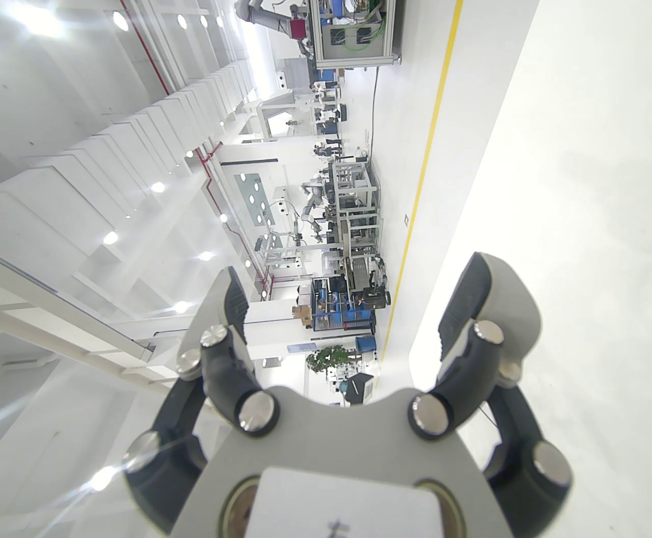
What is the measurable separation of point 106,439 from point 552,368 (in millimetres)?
6522

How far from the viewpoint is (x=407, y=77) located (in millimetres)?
2483

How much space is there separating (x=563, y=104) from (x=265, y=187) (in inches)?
265.61

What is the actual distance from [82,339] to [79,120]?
131.69 inches

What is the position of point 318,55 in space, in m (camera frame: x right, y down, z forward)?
(-0.299, -2.117, 2.455)

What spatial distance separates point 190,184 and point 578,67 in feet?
19.312

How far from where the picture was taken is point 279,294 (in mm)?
6676

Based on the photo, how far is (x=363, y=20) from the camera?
2381 mm

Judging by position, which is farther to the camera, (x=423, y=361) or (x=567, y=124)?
(x=423, y=361)

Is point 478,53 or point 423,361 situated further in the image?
point 478,53

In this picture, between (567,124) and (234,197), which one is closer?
(567,124)

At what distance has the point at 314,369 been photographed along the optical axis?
5976 mm

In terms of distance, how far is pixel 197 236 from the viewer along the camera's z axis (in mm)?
5426

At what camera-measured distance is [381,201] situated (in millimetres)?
4055

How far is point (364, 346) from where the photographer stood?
5530mm

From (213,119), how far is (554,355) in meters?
5.829

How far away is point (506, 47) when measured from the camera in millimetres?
1183

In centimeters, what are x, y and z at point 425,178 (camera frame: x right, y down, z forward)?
(78.6, -72.3, 222.8)

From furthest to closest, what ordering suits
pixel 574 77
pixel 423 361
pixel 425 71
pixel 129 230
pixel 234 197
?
pixel 234 197, pixel 129 230, pixel 425 71, pixel 423 361, pixel 574 77

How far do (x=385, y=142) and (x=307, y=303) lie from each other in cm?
388.3

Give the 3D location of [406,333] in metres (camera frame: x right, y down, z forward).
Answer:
(0.860, 1.166, 3.217)

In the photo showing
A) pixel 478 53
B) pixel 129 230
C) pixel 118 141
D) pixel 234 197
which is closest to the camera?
pixel 478 53

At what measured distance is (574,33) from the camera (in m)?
0.205
